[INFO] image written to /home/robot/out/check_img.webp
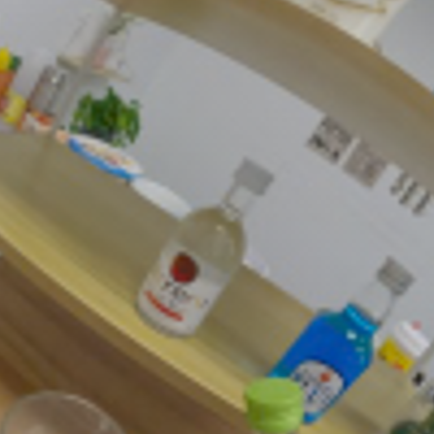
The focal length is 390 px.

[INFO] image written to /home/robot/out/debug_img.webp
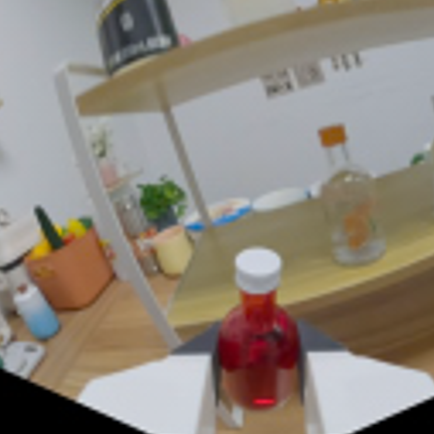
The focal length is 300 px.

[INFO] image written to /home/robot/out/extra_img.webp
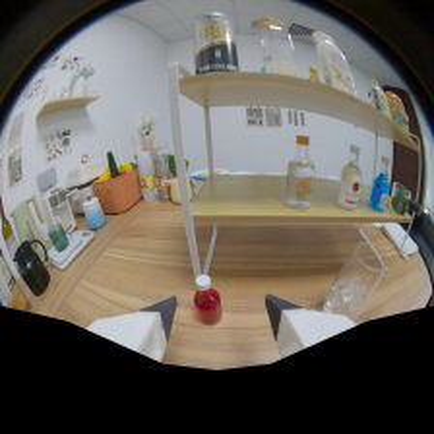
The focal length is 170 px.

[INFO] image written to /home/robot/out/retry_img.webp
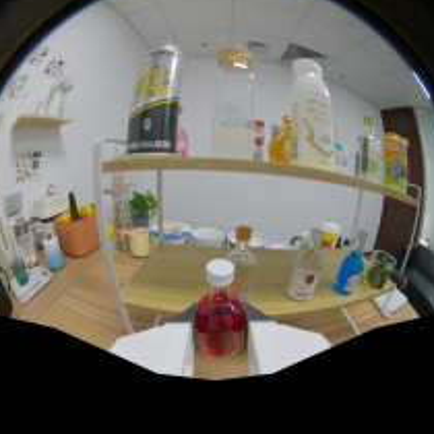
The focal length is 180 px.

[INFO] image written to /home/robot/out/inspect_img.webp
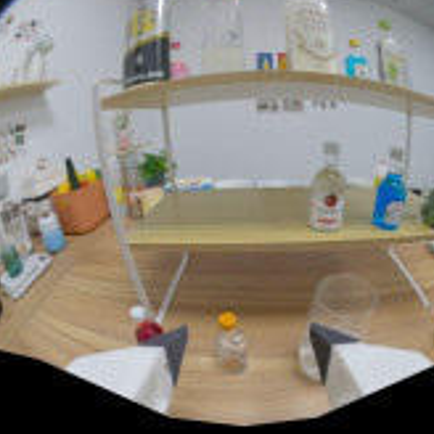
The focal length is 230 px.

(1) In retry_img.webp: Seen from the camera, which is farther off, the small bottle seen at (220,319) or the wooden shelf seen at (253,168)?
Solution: wooden shelf
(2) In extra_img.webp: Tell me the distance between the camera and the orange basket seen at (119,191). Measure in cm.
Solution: 56.2
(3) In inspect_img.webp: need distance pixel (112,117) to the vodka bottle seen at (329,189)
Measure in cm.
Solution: 142.8
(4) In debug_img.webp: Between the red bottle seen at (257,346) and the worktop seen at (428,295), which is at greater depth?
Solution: worktop
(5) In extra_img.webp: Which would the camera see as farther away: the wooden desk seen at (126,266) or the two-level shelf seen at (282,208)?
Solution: wooden desk
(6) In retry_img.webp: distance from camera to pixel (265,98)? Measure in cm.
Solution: 170.9
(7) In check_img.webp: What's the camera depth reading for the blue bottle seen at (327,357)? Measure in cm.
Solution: 17.1
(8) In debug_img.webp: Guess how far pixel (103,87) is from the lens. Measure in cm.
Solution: 15.6
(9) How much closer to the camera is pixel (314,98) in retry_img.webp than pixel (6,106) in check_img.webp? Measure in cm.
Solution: 53.8
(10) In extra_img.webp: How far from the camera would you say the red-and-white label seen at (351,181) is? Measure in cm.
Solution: 17.8
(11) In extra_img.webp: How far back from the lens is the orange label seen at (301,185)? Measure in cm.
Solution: 19.3
